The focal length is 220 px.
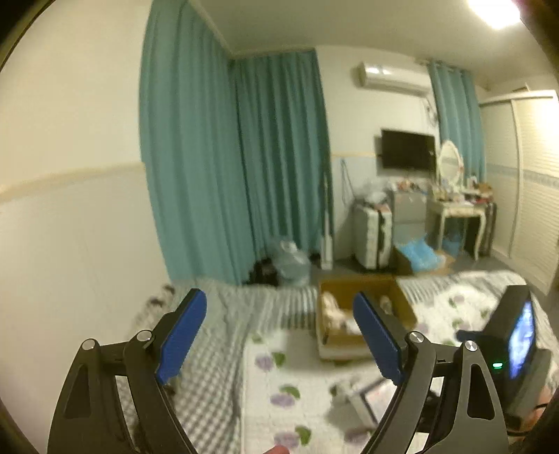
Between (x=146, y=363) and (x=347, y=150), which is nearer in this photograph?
(x=146, y=363)

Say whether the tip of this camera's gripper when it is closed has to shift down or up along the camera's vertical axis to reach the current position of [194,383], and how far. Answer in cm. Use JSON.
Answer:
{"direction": "down", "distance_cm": 25.3}

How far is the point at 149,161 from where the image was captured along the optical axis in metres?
0.674

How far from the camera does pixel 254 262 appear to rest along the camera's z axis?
91.32 inches

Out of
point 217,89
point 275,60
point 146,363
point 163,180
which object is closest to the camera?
point 146,363

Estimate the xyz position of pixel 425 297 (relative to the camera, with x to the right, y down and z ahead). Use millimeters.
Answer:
(463, 197, 537)

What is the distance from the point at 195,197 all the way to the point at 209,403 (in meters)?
1.059

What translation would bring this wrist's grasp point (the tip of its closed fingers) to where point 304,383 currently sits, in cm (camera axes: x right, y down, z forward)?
(5.7, 28.0, 24.3)

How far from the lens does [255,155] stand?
2126mm

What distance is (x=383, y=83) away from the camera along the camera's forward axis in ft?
5.417

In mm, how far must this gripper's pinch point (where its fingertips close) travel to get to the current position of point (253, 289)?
628

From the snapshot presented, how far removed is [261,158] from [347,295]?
1.909 metres

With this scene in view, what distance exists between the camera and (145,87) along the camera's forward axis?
22.88 inches

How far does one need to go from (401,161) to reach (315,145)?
3.137 ft

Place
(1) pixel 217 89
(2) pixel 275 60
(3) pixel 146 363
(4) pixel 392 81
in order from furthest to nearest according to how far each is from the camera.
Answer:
(2) pixel 275 60 → (4) pixel 392 81 → (1) pixel 217 89 → (3) pixel 146 363

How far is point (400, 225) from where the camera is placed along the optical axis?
1.802 meters

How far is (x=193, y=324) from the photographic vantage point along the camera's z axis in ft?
0.306

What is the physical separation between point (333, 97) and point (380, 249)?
1.630 m

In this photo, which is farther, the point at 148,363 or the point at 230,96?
the point at 230,96

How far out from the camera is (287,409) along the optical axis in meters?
0.311

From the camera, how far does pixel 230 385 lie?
1.184 ft

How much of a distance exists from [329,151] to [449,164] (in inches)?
58.97

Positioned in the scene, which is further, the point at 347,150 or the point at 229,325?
the point at 347,150

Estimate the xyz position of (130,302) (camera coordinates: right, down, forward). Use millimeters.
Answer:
(-437, 202, 510)

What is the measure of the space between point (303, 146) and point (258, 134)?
48.3 centimetres

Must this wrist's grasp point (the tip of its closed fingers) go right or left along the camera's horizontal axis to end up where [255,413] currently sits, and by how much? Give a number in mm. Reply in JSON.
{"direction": "left", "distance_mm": 40}

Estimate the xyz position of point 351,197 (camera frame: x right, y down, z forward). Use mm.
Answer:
(777, -392, 2158)
